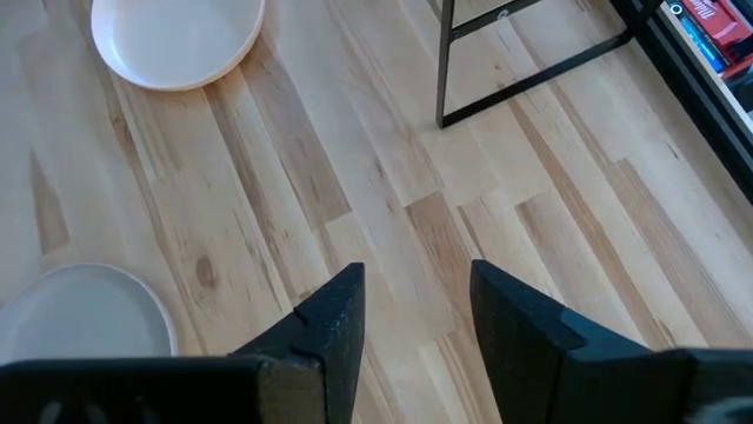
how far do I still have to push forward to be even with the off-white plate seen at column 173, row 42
Still 350mm.
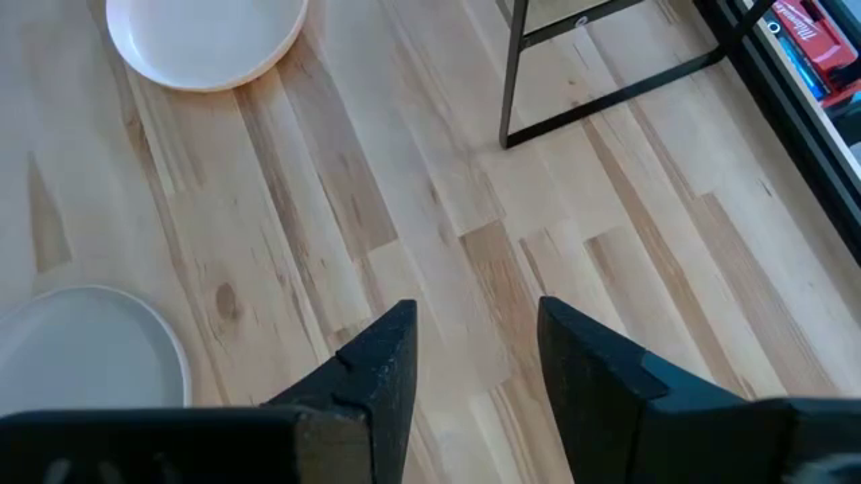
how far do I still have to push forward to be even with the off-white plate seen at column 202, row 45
Still 346mm.
